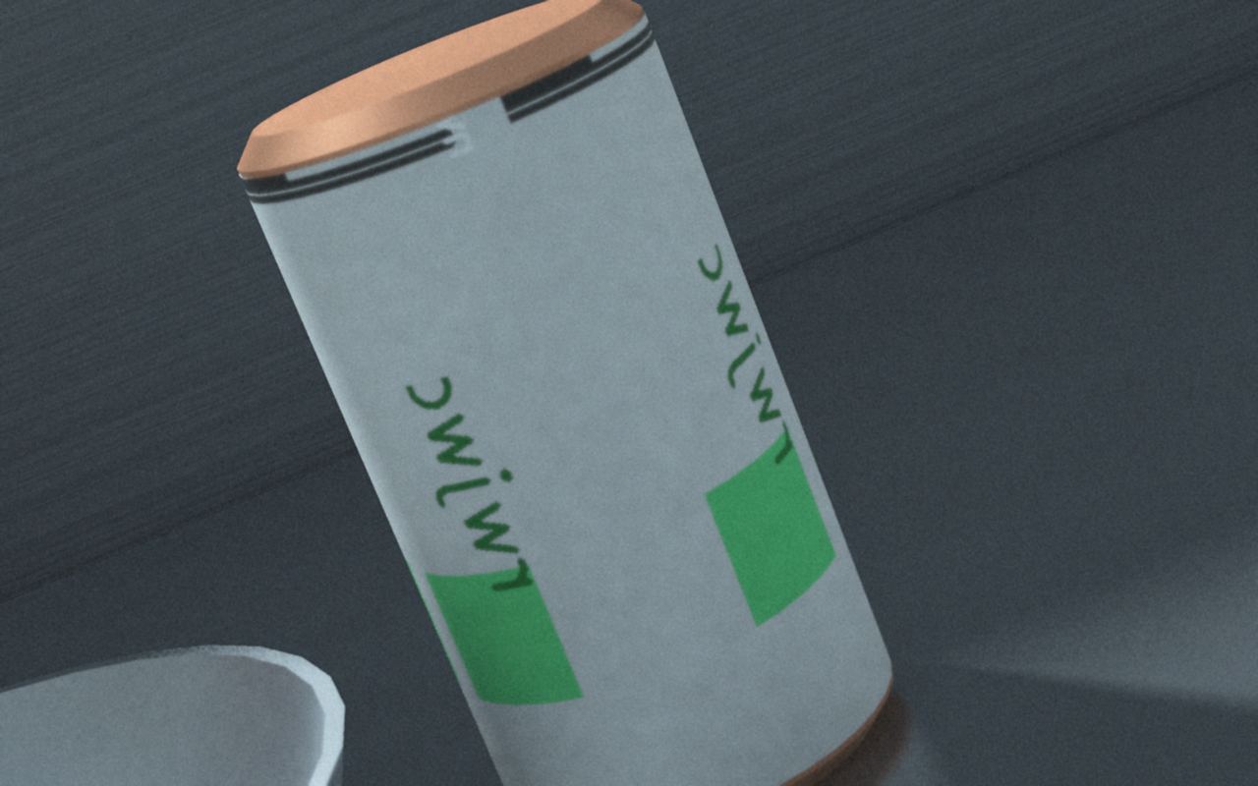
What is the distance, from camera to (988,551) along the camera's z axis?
0.43 meters

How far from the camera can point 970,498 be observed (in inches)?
17.95

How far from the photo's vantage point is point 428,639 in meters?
0.50

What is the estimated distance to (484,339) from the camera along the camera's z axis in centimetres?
33.8

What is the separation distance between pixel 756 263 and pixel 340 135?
1.214 ft

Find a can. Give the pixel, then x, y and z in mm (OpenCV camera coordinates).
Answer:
[572,407], at (-8, 2, 340)

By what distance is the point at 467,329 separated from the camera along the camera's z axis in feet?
1.11

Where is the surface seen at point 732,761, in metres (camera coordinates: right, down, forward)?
(0.016, 0.055, 0.356)

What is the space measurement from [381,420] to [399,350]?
0.55 inches

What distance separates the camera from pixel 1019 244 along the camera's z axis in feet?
2.02

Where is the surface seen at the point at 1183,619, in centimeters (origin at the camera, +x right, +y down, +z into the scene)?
(8.7, 3.5, 37.2)

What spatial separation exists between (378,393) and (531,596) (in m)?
0.04

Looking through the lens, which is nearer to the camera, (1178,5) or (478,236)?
(478,236)

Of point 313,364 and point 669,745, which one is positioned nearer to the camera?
point 669,745

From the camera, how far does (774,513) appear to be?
1.171 ft

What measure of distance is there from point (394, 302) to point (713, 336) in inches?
1.87

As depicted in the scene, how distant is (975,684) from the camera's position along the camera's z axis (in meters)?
0.38

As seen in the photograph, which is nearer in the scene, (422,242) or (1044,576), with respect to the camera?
(422,242)
